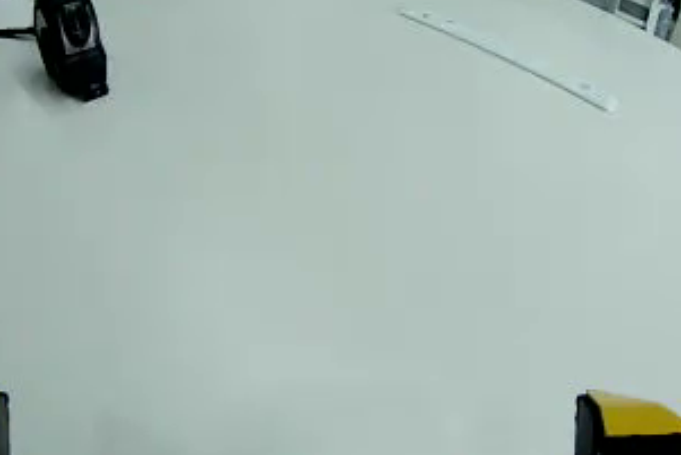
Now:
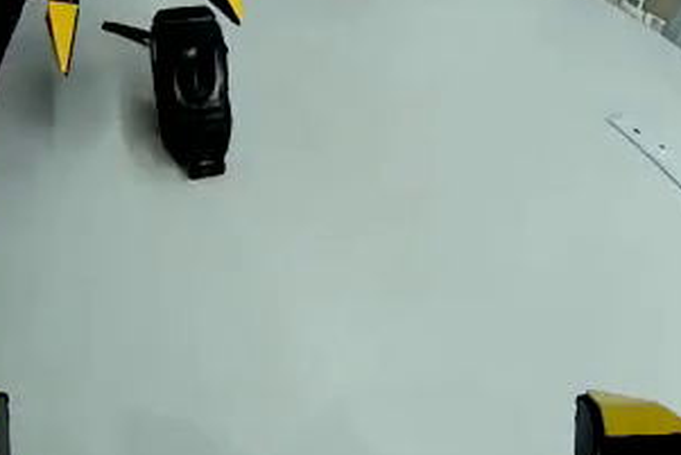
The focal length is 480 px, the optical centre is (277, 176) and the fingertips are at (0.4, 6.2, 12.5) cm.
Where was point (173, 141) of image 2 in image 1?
[66, 80]
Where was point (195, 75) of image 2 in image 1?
[77, 24]
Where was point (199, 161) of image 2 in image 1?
[89, 87]
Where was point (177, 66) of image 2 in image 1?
[62, 19]
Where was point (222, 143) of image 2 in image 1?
[103, 73]
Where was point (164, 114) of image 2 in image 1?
[56, 64]
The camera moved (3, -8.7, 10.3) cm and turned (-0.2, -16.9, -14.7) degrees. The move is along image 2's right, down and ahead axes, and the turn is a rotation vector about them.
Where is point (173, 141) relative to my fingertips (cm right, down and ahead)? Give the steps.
Match in image 1: (66, 80)
Lens distortion: too large to triangulate
Estimated depth ≈ 30.5 cm
Right of the camera ≈ -6.8 cm
Down from the camera ≈ -2.2 cm
Offset = (right, down, depth) − fingertips = (-6.8, -2.2, 30.5) − (0.4, 6.2, 12.5) = (-7.2, -8.4, 18.0) cm
Would the fingertips close on that exact spot? no
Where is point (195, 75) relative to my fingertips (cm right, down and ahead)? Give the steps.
Match in image 1: (77, 24)
Lens distortion: too large to triangulate
Estimated depth ≈ 29.4 cm
Right of the camera = (x − centre x) × depth ÷ focal length = (195 − 277) × 29.4 ÷ 480 = -5.0 cm
Down from the camera = (y − centre y) × depth ÷ focal length = (75 − 176) × 29.4 ÷ 480 = -6.2 cm
Offset = (right, down, depth) − fingertips = (-5.0, -6.2, 29.4) − (0.4, 6.2, 12.5) = (-5.4, -12.4, 16.9) cm
Would the fingertips close on that exact spot? no
